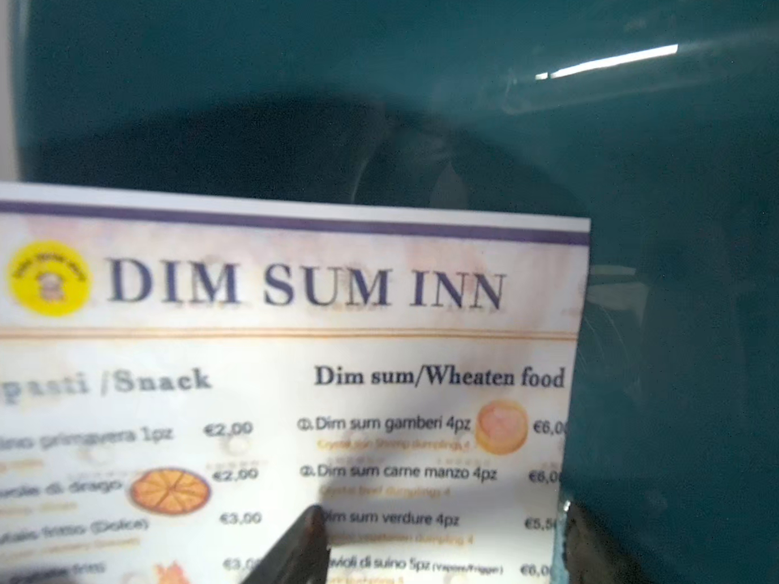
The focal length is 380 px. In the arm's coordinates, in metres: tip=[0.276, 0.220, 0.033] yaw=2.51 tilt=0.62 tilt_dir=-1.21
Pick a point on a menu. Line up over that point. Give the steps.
Menu: pixel (174, 369)
Spot straight below the gripper: (446, 530)
Error right in the picture: about -0.048 m
Error up in the picture: about 0.040 m
Picture right, in the arm's axes = (cos(yaw), sin(yaw)) = (cos(2.51), sin(2.51)) = (-0.807, 0.590)
Picture up, in the arm's axes = (-sin(yaw), cos(yaw)) = (-0.590, -0.807)
Move = error right * picture right + error up * picture up = -0.048 * (-0.807, 0.590) + 0.040 * (-0.590, -0.807) = (0.015, -0.061) m
New position = tip + move = (0.276, 0.220) + (0.015, -0.061) = (0.291, 0.159) m
Length of the move = sqrt(0.015^2 + (-0.061)^2) = 0.063 m
Lined up to begin with (within 0.02 m)? 0.063 >= 0.02, so no
